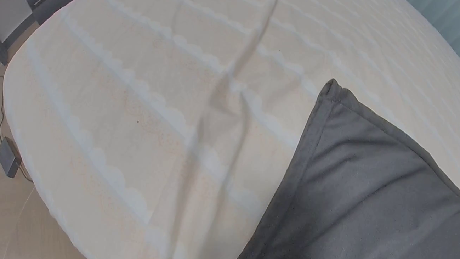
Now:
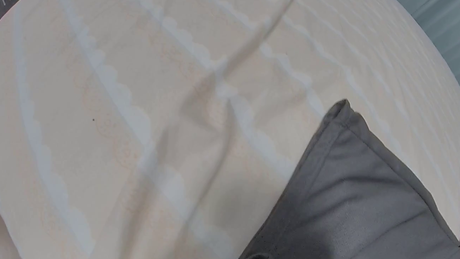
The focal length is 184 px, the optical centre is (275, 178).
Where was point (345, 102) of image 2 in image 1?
[333, 81]
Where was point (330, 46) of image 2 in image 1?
[316, 37]
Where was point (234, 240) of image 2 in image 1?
[260, 196]
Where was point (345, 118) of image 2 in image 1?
[335, 94]
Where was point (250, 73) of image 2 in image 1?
[253, 71]
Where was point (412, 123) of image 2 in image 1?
[403, 92]
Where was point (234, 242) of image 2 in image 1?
[260, 198]
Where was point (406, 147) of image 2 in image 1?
[398, 113]
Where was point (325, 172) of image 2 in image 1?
[324, 138]
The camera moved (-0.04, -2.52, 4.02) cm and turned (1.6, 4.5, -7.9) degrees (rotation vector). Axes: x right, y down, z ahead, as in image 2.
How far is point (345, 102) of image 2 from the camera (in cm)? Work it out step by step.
In image 1: (333, 81)
Lens distortion: too large to triangulate
Depth ~ 16.6 cm
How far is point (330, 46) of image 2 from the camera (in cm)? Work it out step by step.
In image 1: (316, 37)
Lens distortion: too large to triangulate
Depth ~ 21.2 cm
